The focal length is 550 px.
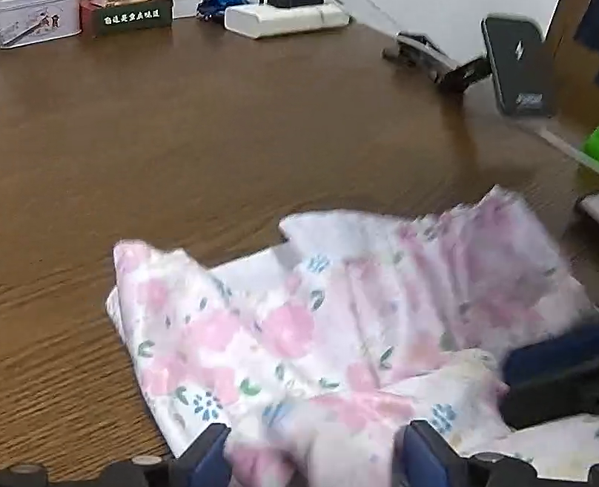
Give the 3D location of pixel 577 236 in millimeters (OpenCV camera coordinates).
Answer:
(180, -7, 329)

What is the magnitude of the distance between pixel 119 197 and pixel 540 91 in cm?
35.2

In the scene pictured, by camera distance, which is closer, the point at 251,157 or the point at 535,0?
the point at 251,157

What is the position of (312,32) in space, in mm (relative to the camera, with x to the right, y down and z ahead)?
(14, -268, 668)

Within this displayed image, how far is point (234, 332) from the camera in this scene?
0.203 meters

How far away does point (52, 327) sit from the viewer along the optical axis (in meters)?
0.225

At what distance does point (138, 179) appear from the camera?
33.8cm

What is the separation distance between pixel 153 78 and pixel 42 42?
22.8 centimetres

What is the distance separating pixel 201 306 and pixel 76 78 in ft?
1.287

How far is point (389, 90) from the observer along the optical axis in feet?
1.679

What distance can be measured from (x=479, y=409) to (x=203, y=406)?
95 mm

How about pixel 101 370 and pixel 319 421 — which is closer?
pixel 319 421

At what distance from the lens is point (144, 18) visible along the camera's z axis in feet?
2.090

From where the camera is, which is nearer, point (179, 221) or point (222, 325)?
point (222, 325)

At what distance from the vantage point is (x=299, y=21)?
0.640 meters

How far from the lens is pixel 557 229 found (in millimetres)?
333

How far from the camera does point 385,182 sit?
0.355m
